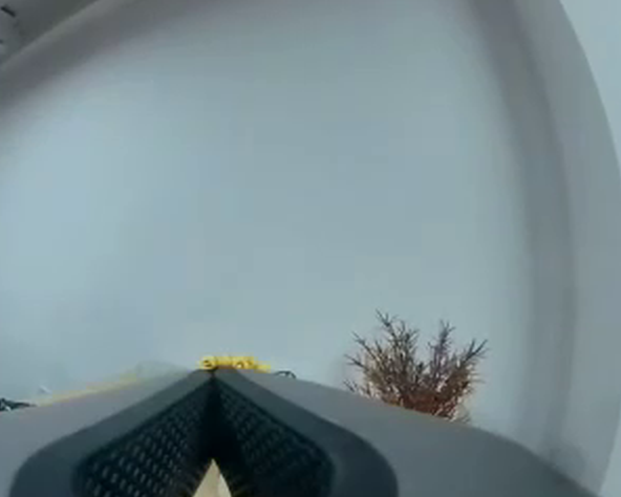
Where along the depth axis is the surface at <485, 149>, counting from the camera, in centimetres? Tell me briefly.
The camera sees the surface at <485, 149> at a depth of 89.4 cm.

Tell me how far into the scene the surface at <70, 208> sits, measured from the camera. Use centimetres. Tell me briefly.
The surface at <70, 208> sits 122.5 cm from the camera.

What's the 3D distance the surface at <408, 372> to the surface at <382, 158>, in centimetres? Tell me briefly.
The distance of the surface at <408, 372> from the surface at <382, 158> is about 63.6 cm.

